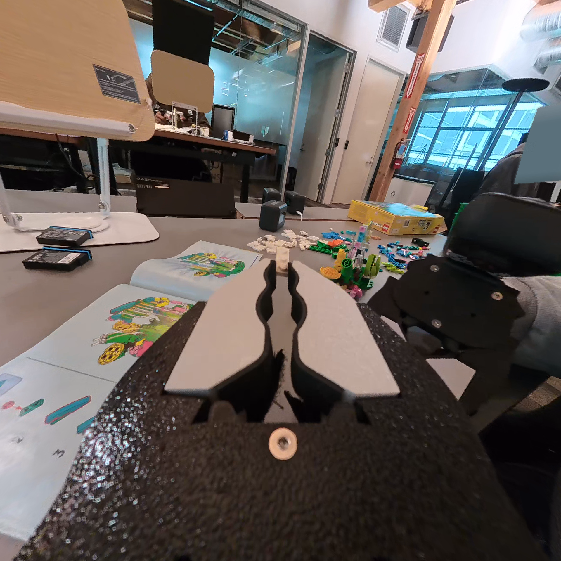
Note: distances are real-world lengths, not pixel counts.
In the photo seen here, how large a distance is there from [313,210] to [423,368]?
2.800ft

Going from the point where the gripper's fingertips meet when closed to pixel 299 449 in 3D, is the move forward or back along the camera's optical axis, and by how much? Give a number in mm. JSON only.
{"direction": "back", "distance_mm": 95}

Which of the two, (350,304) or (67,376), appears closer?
(350,304)

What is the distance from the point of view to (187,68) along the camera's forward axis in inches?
52.54

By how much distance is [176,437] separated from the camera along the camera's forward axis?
0.050 metres

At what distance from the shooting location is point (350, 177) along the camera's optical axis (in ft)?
16.136

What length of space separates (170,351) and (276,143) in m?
4.586

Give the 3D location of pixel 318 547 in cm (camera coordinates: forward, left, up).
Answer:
(3.7, -0.6, -4.2)

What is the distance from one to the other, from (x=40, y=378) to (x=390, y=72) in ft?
19.344

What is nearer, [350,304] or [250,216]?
[350,304]

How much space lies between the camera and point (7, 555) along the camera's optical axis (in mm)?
106

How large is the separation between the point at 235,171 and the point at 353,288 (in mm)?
4227

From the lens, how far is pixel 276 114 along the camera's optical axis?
3.759m

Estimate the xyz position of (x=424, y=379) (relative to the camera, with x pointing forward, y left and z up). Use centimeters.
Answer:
(6.7, -4.1, -2.8)

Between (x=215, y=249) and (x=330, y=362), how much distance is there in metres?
0.392

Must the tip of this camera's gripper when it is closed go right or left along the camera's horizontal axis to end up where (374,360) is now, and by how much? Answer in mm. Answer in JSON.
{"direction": "right", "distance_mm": 28}

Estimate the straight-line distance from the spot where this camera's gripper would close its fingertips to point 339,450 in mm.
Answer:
106

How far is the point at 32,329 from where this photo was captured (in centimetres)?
21.4

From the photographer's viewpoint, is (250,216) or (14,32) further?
(250,216)

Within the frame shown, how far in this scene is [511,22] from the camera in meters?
3.263

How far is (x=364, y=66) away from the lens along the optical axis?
390.5 cm

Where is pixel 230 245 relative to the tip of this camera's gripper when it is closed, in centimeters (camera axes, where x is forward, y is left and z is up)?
(31.1, 9.6, 5.8)

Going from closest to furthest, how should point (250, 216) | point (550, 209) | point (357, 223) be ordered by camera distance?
point (550, 209) < point (250, 216) < point (357, 223)

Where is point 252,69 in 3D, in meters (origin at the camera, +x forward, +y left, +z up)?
(3.344, 0.392, 3.003)

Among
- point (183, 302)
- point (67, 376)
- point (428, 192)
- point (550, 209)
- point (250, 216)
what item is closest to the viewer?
point (550, 209)

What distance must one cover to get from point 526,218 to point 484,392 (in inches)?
4.38

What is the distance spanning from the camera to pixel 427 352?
0.632 ft
